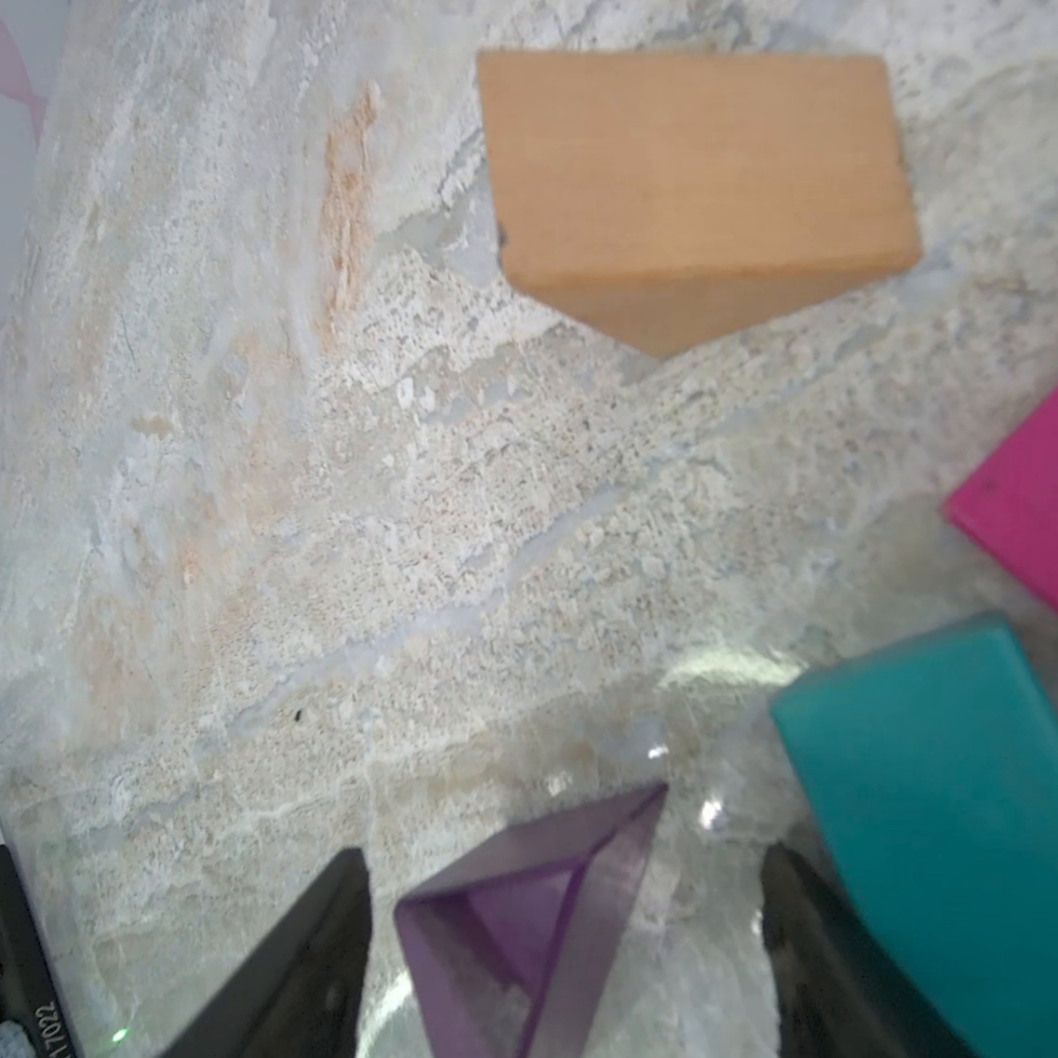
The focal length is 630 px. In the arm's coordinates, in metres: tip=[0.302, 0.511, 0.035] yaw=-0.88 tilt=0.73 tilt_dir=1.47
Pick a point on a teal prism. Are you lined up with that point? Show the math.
Teal prism: at (977, 834)
Where the gripper would land if it went straight down: (579, 881)
Gap right in the image ≈ 0.052 m
Gap up in the image ≈ 0.017 m
Image right, in the arm's axes = (cos(yaw), sin(yaw)) = (cos(-0.88), sin(-0.88)) = (0.637, -0.771)
Image up, in the arm's axes = (-sin(yaw), cos(yaw)) = (0.771, 0.637)
Move = gap right × image right + gap up × image up = 0.052 × (0.637, -0.771) + 0.017 × (0.771, 0.637) = (0.046, -0.029) m
New position = tip + move = (0.302, 0.511) + (0.046, -0.029) = (0.348, 0.482) m
Length of the move = √(0.046² + (-0.029)²) = 0.054 m
Lined up (within 0.02 m)? 0.054 ≥ 0.02, so no
